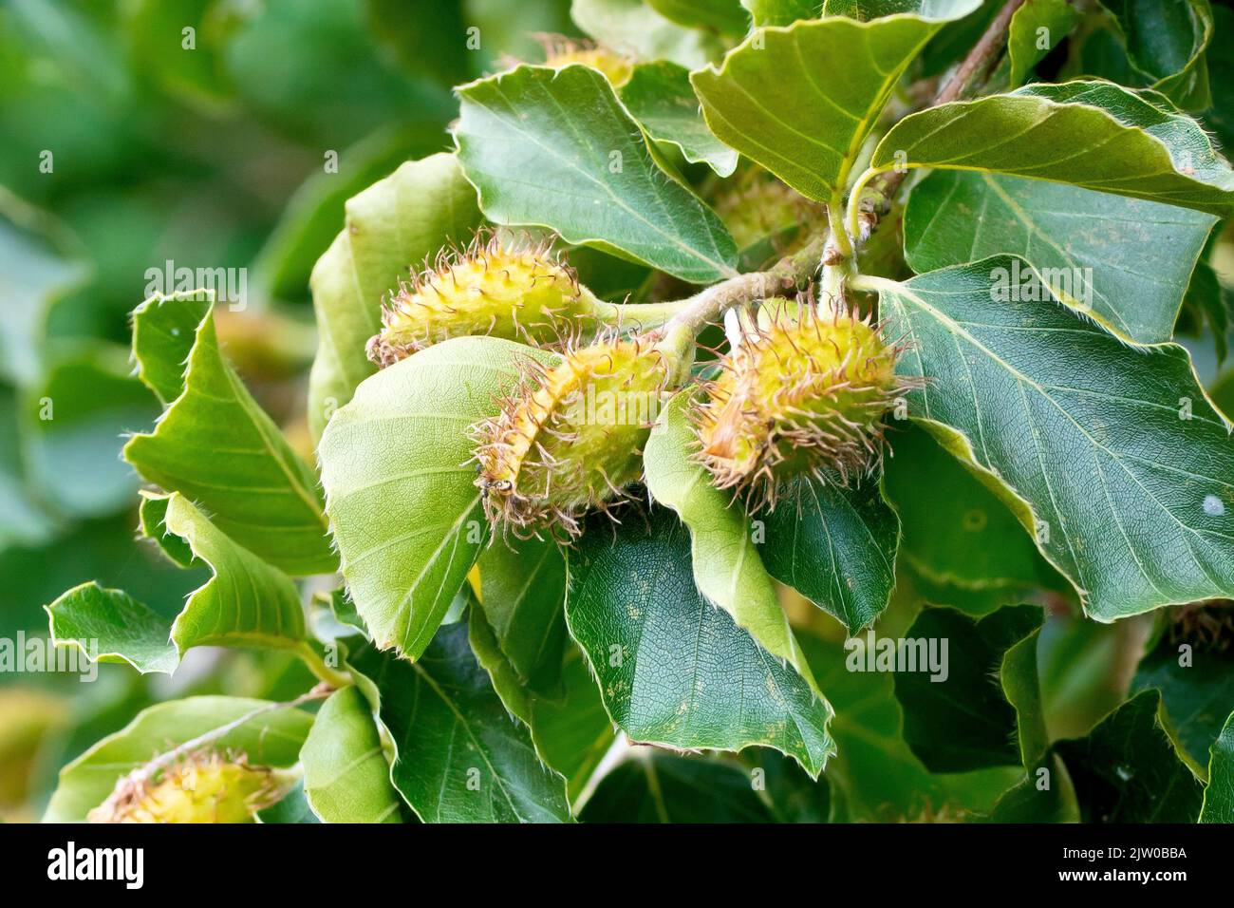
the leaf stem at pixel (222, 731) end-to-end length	29 millimetres
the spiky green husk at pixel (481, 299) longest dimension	26 millimetres
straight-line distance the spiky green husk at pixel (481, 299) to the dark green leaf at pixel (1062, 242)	74 millimetres
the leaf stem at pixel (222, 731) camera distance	245 millimetres
